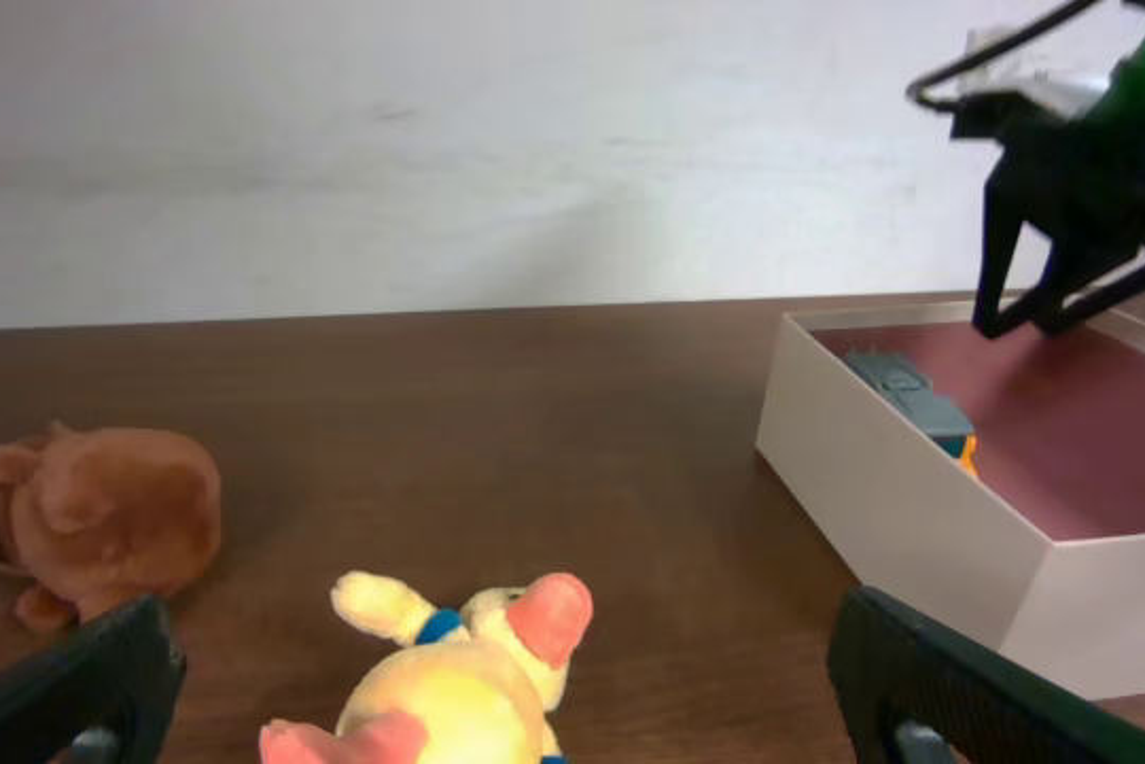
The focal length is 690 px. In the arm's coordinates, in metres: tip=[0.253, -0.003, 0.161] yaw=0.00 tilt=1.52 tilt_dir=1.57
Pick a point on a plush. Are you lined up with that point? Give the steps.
Plush: pixel (96, 501)
Spot straight below the gripper: below the picture
Offset right in the picture ≈ -0.175 m
Offset up in the picture ≈ 0.159 m
Picture right, in the arm's axes = (cos(yaw), sin(yaw)) = (cos(0.00), sin(0.00)) = (1.000, 0.000)
Picture up, in the arm's axes = (-sin(yaw), cos(yaw)) = (0.000, 1.000)
Move = offset right × picture right + offset up × picture up = -0.175 × (1.000, 0.000) + 0.159 × (0.000, 1.000) = (-0.175, 0.159) m
New position = tip + move = (0.253, -0.003) + (-0.175, 0.159) = (0.078, 0.156) m
Length of the move = √((-0.175)² + 0.159²) = 0.236 m
Lined up (within 0.02 m)? 0.236 ≥ 0.02, so no
